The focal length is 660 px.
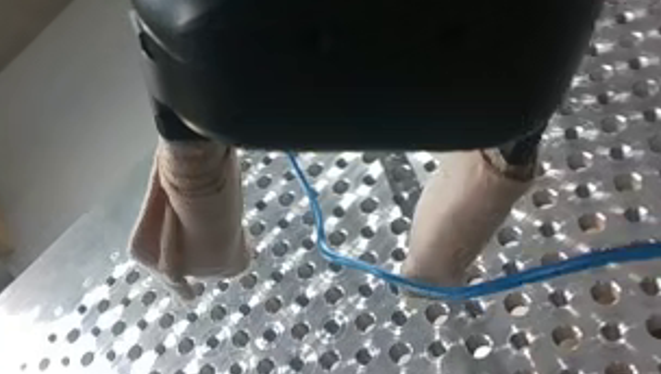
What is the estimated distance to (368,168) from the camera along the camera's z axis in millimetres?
303

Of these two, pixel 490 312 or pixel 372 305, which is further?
pixel 372 305

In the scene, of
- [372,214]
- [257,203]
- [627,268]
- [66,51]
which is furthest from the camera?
[66,51]

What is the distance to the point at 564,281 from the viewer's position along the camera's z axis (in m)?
0.232

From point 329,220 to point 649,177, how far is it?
12.6 centimetres

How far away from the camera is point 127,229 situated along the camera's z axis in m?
0.352

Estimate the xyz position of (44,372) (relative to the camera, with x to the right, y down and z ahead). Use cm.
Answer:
(-14.0, 9.1, 31.3)

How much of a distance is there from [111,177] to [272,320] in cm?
142.7

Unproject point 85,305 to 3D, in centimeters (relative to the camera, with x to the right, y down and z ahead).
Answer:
(-12.5, 6.0, 33.0)

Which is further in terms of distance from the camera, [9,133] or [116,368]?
[9,133]

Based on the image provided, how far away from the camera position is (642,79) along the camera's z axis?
26.9 centimetres

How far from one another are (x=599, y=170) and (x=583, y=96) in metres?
0.038

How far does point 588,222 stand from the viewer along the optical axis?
24.3 cm

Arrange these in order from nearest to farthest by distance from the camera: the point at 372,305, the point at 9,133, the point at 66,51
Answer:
1. the point at 372,305
2. the point at 9,133
3. the point at 66,51

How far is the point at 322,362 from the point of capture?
253 mm

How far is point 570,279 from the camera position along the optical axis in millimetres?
232

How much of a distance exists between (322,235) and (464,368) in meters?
0.089

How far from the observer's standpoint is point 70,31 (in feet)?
7.213

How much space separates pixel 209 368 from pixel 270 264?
5.3 centimetres

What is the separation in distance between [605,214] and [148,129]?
1.529m

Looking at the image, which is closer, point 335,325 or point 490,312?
point 490,312

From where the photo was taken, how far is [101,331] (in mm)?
313

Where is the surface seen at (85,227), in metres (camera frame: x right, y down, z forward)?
(-0.139, 0.023, 0.369)
